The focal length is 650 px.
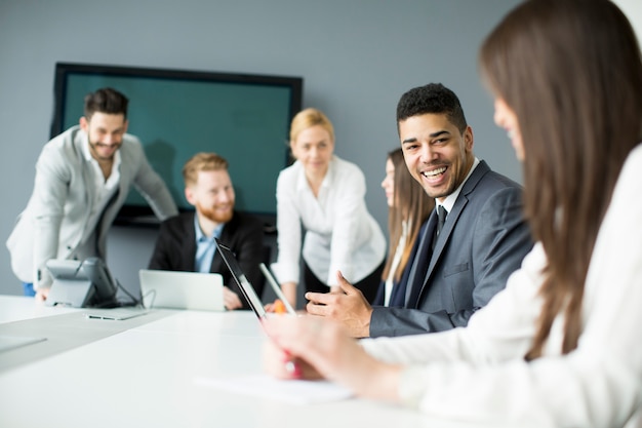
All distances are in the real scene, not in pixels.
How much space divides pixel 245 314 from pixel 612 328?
2.10 m

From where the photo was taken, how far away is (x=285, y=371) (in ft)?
3.43

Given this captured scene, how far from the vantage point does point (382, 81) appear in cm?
434

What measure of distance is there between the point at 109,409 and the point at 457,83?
3755 millimetres

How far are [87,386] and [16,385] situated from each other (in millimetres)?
117

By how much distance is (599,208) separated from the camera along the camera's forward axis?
882mm

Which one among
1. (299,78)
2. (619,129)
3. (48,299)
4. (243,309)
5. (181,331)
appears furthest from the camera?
(299,78)

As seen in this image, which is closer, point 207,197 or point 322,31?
point 207,197

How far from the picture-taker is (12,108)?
4.47 m

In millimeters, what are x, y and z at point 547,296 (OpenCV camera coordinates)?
(325, 118, 927)

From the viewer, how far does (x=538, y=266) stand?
1.07 meters

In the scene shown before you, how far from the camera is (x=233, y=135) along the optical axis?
4246mm

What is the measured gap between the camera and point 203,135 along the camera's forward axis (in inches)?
168

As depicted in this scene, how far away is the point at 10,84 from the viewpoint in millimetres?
4480

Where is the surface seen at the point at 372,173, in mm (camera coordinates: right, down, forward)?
(348, -269, 4332)

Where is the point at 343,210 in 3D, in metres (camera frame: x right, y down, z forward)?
(0.12, -0.02, 3.47)

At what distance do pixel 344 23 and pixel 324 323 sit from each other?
3757 millimetres

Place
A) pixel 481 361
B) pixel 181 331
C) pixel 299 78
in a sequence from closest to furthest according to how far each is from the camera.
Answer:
pixel 481 361 → pixel 181 331 → pixel 299 78

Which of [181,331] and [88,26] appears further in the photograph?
[88,26]

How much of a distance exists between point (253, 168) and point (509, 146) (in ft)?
5.64

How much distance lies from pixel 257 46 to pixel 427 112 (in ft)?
8.69

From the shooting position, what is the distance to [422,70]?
4332 millimetres
